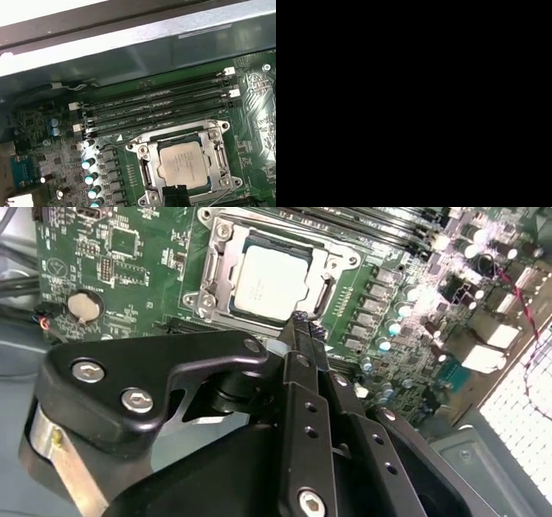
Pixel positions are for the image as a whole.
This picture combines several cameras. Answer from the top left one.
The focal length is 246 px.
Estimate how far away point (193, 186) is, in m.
0.229
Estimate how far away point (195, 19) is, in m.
0.090
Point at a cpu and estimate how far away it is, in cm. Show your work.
Position in the image: (179, 163)
Opposite edges: (159, 172), (204, 161)
Span in pixels = sqrt((204 - 159)^2 + (172 - 161)^2) = 46 px
Physical span: about 4.4 cm
Distance = focal length * physical span / span in pixels = 246 * 4.4 / 46 = 23.5 cm
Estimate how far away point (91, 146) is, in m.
0.241
